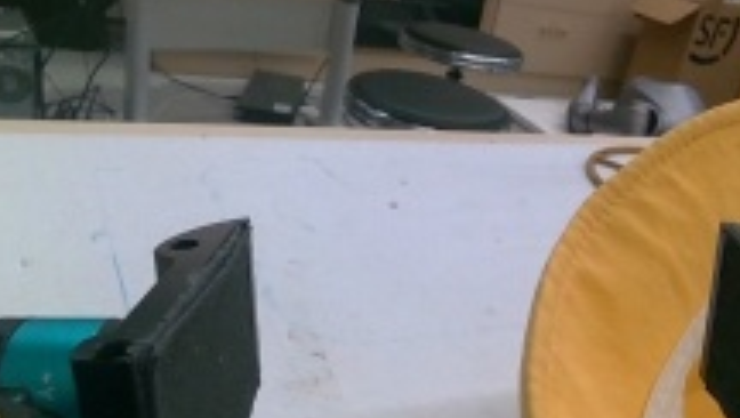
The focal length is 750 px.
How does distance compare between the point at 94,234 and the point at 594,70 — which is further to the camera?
the point at 594,70

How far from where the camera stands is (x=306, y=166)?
0.425 metres

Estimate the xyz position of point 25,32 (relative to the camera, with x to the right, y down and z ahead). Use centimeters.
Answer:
(-72.1, -37.0, 161.5)

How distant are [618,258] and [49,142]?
1.054ft

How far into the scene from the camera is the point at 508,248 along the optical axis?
375 mm

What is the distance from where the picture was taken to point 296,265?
1.065 feet

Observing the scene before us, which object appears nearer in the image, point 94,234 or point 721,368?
point 721,368

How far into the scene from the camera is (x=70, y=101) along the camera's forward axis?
209.5 centimetres

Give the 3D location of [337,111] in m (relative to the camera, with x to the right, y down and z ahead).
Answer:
(-0.090, -0.277, 2.150)

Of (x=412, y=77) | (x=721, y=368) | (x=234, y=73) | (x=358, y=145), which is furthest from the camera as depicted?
(x=234, y=73)

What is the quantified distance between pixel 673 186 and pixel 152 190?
0.857 ft

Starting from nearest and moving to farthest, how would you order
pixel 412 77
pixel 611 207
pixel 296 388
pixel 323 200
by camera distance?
pixel 611 207
pixel 296 388
pixel 323 200
pixel 412 77

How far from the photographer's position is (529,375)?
136 millimetres

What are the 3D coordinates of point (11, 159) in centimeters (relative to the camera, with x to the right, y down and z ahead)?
(-17.4, -2.4, 37.2)

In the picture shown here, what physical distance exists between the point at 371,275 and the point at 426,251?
4.0 cm

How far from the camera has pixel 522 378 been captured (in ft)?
0.447

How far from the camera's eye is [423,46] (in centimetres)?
179.6

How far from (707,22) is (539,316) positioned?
3.113 m

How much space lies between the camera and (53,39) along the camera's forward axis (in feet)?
8.478

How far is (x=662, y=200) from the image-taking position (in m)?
0.176

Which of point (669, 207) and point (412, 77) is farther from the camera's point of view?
point (412, 77)

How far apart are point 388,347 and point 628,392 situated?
0.132m

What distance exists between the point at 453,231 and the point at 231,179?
11.9cm
